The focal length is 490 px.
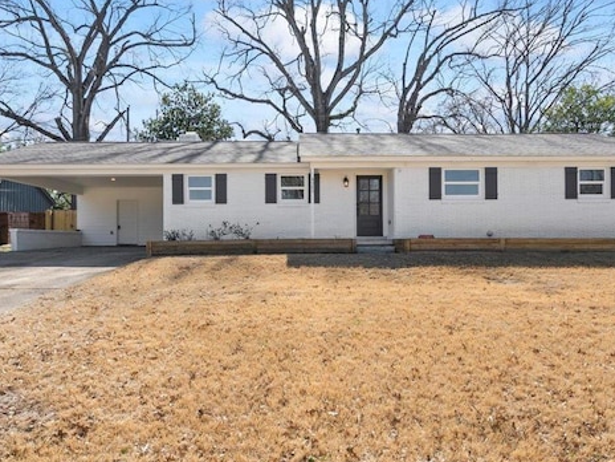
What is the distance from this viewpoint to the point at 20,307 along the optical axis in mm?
7529

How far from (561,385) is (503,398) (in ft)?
2.16

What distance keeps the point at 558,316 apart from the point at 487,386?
2703 mm

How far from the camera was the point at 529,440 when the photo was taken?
3658 millimetres

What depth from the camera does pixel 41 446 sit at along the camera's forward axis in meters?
3.51

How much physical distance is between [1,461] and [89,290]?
19.2 feet

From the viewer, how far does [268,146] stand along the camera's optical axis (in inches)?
729

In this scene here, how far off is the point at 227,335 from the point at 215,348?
428mm

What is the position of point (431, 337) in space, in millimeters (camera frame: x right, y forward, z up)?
(1434, 5614, -1237)

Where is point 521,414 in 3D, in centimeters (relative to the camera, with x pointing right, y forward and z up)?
(177, 399, -152)

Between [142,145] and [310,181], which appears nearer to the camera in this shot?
[310,181]

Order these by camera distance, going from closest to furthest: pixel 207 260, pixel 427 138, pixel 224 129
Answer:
pixel 207 260 < pixel 427 138 < pixel 224 129

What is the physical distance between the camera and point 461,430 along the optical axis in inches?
148

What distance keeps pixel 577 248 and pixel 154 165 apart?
1245cm

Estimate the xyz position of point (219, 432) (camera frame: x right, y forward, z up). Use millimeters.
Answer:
(-682, 3726, -1553)

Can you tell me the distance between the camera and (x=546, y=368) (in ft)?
15.7

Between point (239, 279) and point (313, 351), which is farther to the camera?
point (239, 279)

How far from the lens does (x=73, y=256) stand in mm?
15073

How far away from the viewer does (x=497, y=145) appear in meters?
15.7

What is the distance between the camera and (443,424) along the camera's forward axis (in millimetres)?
3835

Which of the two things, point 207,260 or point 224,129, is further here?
point 224,129

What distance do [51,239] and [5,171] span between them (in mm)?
3637

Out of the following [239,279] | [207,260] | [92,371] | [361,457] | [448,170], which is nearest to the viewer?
[361,457]
